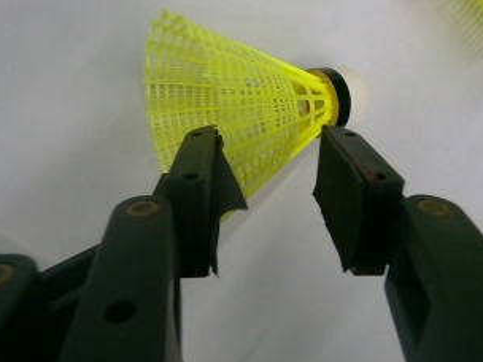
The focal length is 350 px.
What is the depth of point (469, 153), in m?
0.178
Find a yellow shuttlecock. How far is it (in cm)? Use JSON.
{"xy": [258, 89], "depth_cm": 9.8}
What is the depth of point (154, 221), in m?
0.072
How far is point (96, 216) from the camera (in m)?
0.132
